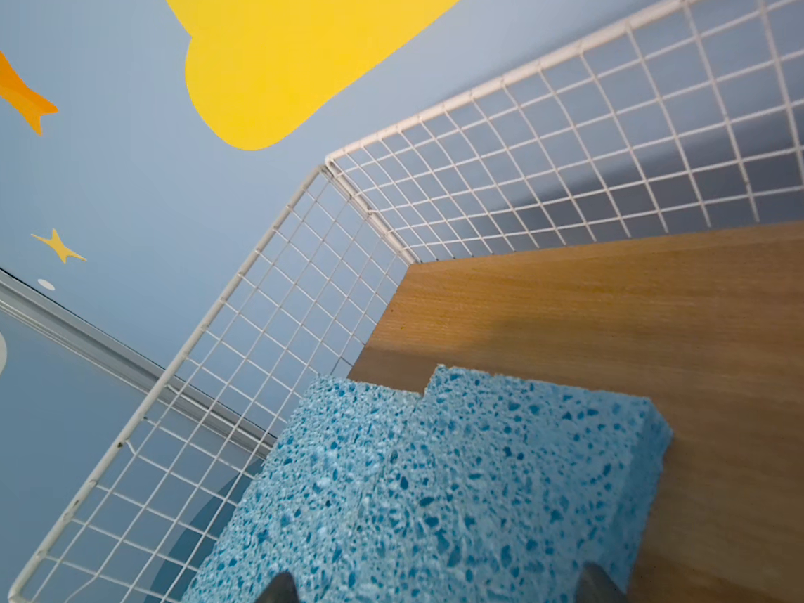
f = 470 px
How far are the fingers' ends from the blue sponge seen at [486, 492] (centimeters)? Around 3.5 centimetres
